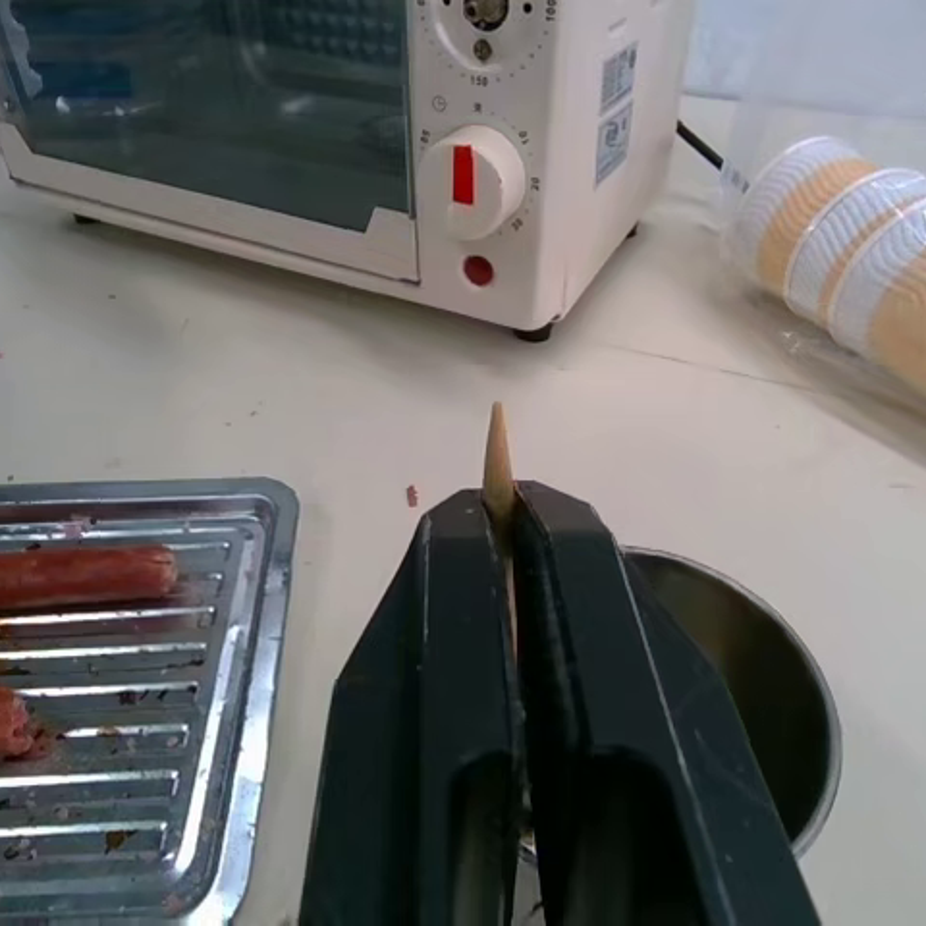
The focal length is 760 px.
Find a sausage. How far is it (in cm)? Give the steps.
Pixel: (112, 573)
Edges: (16, 553), (18, 607)
Apparent span = √((18 - 16)² + (607 - 553)²) = 54 px
True span ≈ 1.6 cm
Distance = focal length · true span / apparent span = 760 · 1.6 / 54 = 22.5 cm
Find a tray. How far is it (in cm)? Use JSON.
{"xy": [130, 824], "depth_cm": 18.2}
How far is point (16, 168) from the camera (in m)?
0.399
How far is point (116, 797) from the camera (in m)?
0.187
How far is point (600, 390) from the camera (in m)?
0.328
